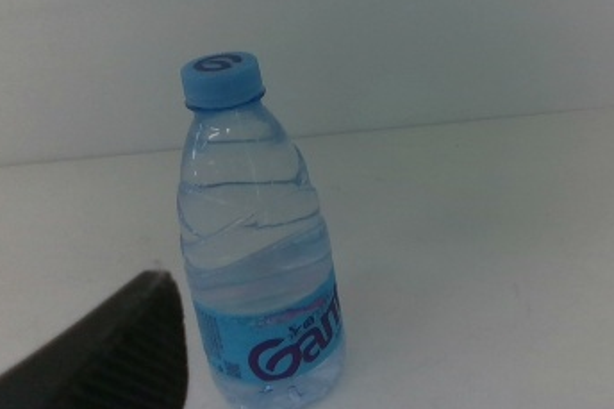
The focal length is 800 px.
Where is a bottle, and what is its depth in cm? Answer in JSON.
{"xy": [254, 229], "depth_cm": 34.2}
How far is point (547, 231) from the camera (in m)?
0.495
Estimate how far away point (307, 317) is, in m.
0.353
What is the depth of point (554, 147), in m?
0.604
